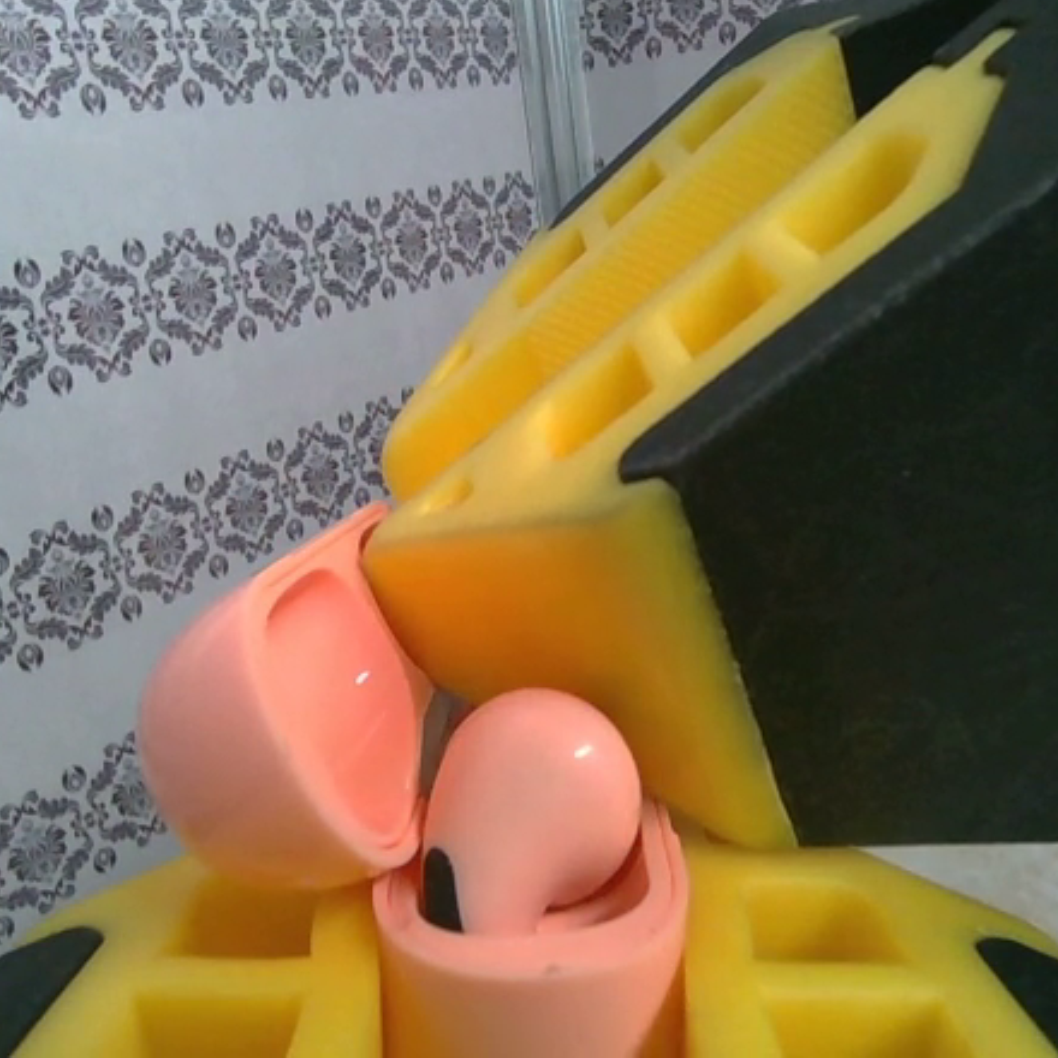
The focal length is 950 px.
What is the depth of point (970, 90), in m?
0.062
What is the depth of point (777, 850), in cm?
7.3
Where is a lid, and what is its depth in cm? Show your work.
Position in the image: (270, 722)
Edges: (247, 582), (331, 888)
Span in pixels = sqrt((331 - 247)^2 + (888 - 582)^2) = 317 px
Actual span: about 2.3 cm
Distance from the camera = focal length * actual span / span in pixels = 950 * 2.3 / 317 = 6.9 cm
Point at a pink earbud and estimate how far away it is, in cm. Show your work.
Position in the image: (522, 794)
Edges: (474, 709), (580, 903)
Span in pixels = sqrt((580 - 474)^2 + (903 - 709)^2) = 221 px
Actual span: about 1.6 cm
Distance from the camera = focal length * actual span / span in pixels = 950 * 1.6 / 221 = 6.9 cm
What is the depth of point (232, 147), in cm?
55.4
